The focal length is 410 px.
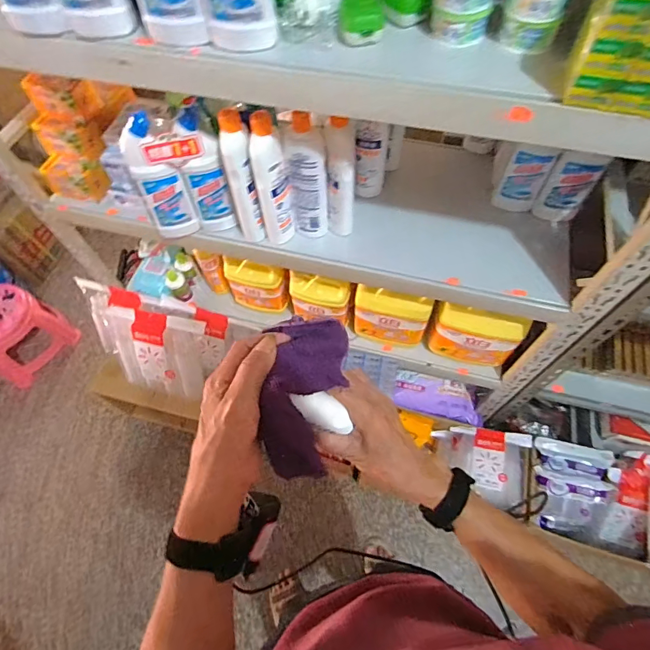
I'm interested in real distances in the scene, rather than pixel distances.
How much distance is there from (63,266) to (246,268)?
1413 mm

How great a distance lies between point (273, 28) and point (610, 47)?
358mm

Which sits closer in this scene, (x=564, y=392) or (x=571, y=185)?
(x=571, y=185)

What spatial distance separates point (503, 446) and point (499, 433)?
0.039 meters

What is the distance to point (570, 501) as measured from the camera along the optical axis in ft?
3.702

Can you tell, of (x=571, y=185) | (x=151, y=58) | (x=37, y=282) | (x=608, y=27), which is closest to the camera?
(x=608, y=27)

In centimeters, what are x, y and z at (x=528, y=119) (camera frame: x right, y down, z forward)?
(23.0, -23.2, 46.8)

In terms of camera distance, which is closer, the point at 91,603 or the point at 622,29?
the point at 622,29

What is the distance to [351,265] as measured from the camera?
2.816ft

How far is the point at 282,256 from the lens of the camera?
88.2 centimetres

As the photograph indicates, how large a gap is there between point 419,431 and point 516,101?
971mm

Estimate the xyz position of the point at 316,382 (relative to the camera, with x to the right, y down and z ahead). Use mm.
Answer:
(-7, 54, 386)

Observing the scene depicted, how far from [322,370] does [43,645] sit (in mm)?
1502

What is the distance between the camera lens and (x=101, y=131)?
33.89 inches

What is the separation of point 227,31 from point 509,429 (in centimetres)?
124.3

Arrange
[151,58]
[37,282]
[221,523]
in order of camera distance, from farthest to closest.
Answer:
[37,282] → [151,58] → [221,523]

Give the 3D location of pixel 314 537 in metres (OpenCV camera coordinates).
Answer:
(-0.035, 0.701, 1.363)

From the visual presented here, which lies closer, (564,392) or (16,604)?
(564,392)

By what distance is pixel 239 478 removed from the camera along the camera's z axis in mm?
356

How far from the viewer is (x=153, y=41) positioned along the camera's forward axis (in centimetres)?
52.5

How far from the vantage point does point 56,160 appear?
33.86 inches

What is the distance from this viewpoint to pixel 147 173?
708 millimetres

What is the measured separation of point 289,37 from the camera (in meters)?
0.520
